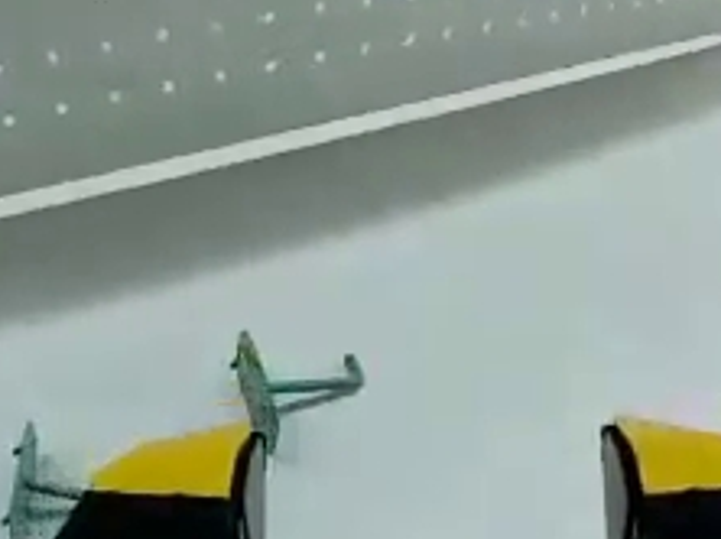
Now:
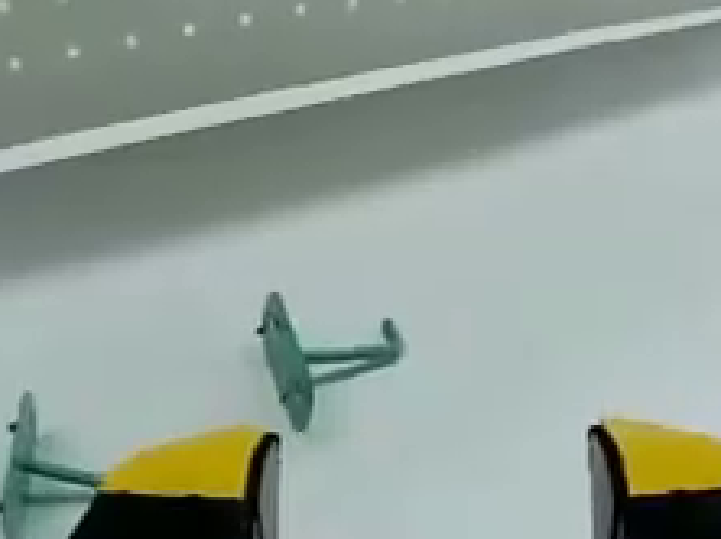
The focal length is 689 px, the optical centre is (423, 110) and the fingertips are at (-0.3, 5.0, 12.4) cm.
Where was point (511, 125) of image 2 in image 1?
[480, 165]
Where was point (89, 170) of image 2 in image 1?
[82, 215]
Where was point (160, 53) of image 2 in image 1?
[145, 106]
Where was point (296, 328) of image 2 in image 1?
[264, 363]
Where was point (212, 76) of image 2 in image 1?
[195, 126]
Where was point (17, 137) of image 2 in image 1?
[14, 186]
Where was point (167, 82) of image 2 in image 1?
[153, 132]
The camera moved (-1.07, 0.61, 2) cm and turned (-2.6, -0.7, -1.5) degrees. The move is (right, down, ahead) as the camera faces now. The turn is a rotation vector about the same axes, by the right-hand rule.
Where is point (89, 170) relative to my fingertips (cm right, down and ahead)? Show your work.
In image 1: (82, 215)
Lens distortion: too large to triangulate
Estimated depth ~ 27.1 cm
Right of the camera ~ -14.4 cm
Down from the camera ~ 2.6 cm
Offset = (right, down, depth) - fingertips = (-14.4, 2.6, 27.1) - (-0.3, 5.0, 12.4) = (-14.1, -2.4, 14.7) cm
Between the fingers? no
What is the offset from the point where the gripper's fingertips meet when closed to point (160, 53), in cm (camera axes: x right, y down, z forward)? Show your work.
In image 1: (145, 106)
Lens distortion: too large to triangulate
Estimated depth ~ 28.1 cm
Right of the camera ~ -11.3 cm
Down from the camera ~ -2.4 cm
Offset = (right, down, depth) - fingertips = (-11.3, -2.4, 28.1) - (-0.3, 5.0, 12.4) = (-11.0, -7.4, 15.7) cm
Between the fingers? no
